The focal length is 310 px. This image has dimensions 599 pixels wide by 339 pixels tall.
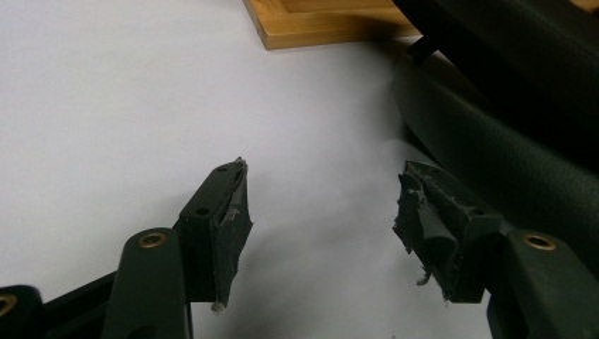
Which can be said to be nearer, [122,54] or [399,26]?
[122,54]

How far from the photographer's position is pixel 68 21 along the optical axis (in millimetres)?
170

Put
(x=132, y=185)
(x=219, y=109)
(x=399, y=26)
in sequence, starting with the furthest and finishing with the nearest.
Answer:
(x=399, y=26), (x=219, y=109), (x=132, y=185)

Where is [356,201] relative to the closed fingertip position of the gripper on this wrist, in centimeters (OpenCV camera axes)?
(1.6, 0.7, 2.2)

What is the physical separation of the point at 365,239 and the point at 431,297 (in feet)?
0.107

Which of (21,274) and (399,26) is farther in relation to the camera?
(399,26)

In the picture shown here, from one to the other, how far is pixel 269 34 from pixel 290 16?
0.025 m

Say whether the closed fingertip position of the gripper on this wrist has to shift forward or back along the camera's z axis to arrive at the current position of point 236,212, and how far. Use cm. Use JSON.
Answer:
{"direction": "back", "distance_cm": 3.4}

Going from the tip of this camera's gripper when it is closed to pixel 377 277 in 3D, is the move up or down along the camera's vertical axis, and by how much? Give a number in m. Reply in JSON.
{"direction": "down", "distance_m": 0.034}

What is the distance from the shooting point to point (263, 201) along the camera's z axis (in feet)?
0.422

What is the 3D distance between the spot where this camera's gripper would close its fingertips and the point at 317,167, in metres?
0.030

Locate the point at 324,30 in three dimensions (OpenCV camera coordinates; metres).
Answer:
(0.015, -0.087, 0.190)

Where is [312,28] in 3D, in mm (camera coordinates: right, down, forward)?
(8, -87, 189)

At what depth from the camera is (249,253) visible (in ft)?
0.380

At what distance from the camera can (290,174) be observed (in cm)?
13.8

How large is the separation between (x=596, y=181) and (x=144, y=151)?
0.165 m

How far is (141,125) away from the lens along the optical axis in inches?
5.50

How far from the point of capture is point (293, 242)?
0.396ft

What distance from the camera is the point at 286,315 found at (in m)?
0.106

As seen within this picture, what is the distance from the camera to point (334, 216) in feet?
0.426

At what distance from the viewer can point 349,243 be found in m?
0.124

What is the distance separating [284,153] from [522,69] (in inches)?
3.86

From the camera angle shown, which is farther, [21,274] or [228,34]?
[228,34]

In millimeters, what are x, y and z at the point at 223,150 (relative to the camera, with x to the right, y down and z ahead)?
(-34, -9, 139)

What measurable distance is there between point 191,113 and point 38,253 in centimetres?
8.0

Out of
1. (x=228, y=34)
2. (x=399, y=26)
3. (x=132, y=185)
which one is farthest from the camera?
(x=399, y=26)
